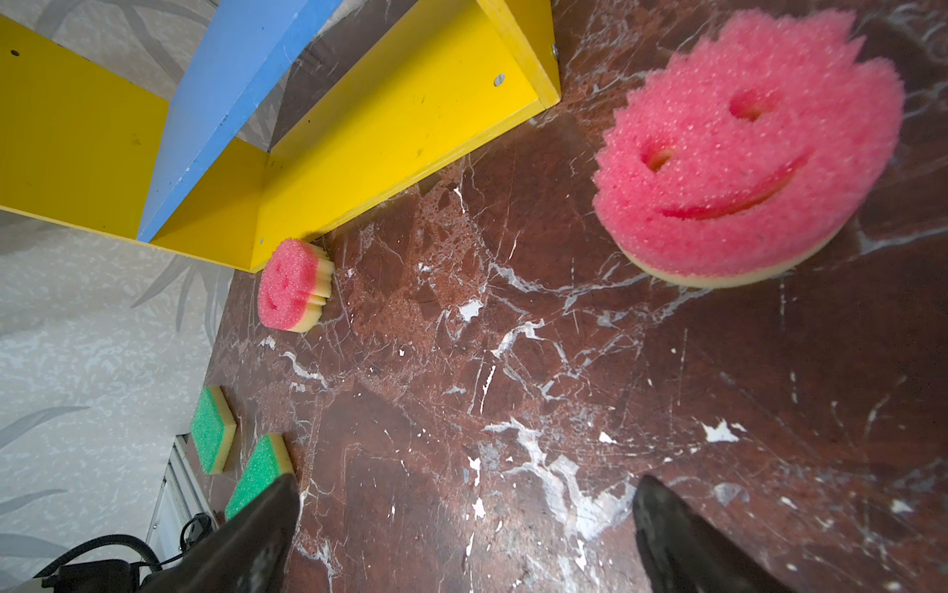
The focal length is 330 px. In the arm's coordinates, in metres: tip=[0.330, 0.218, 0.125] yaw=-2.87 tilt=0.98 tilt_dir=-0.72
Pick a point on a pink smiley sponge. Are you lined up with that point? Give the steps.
Pink smiley sponge: at (743, 153)
Going straight down, the gripper lands at: (593, 450)
Error right in the image ≈ 0.085 m
Error up in the image ≈ 0.111 m
Image right, in the arm's axes = (cos(yaw), sin(yaw)) = (cos(-2.87), sin(-2.87)) = (-0.963, -0.268)
Image up, in the arm's axes = (-sin(yaw), cos(yaw)) = (0.268, -0.963)
Move = error right × image right + error up × image up = 0.085 × (-0.963, -0.268) + 0.111 × (0.268, -0.963) = (-0.052, -0.130) m
Goal = tip + move = (0.330, 0.218) + (-0.052, -0.130) = (0.278, 0.088) m
Distance to move = √((-0.052)² + (-0.130)²) = 0.140 m
Lined up (within 0.02 m)? 0.140 ≥ 0.02, so no
